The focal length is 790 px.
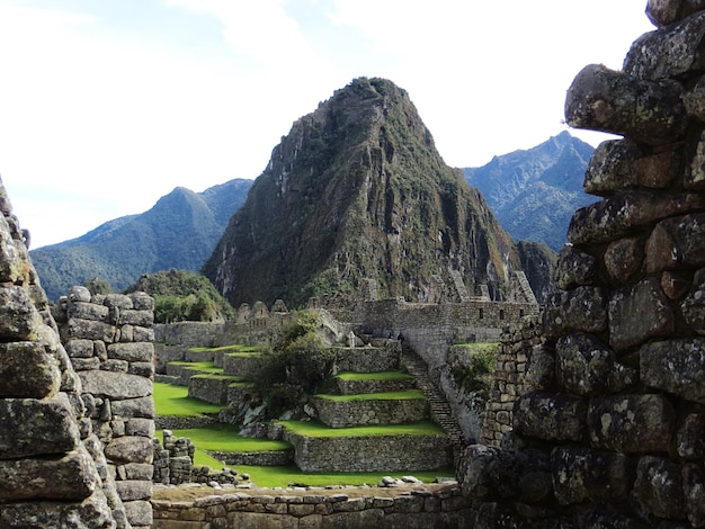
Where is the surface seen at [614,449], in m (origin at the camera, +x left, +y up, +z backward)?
(-1.26, -0.89, -3.78)

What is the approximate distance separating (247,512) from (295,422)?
2039cm

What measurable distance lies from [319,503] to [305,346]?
78.1ft

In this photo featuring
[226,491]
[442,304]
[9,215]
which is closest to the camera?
[9,215]

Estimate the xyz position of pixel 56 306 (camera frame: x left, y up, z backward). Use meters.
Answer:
(3.16, -0.45, -8.40)

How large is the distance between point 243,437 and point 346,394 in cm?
413

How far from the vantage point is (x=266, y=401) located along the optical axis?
3228cm

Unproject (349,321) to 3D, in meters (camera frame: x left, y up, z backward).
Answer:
(0.15, -3.05, -42.22)

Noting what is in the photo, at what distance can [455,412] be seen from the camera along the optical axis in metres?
27.9

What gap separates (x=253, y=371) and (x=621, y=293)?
33520 millimetres

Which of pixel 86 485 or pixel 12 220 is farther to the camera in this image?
pixel 12 220

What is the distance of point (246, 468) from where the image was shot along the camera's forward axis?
911 inches

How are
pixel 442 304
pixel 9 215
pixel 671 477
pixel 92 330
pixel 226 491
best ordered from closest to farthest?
1. pixel 671 477
2. pixel 9 215
3. pixel 92 330
4. pixel 226 491
5. pixel 442 304

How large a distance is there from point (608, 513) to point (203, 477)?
43.8ft

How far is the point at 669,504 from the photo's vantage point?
3414 mm

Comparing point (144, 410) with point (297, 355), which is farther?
point (297, 355)

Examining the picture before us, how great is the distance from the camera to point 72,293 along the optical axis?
8.33 meters

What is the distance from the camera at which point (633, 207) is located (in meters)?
3.91

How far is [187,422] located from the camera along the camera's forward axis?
32.0 meters

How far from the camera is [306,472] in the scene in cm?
2394

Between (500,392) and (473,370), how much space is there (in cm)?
1889

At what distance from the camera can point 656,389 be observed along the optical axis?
361cm

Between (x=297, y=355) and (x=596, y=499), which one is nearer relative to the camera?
(x=596, y=499)
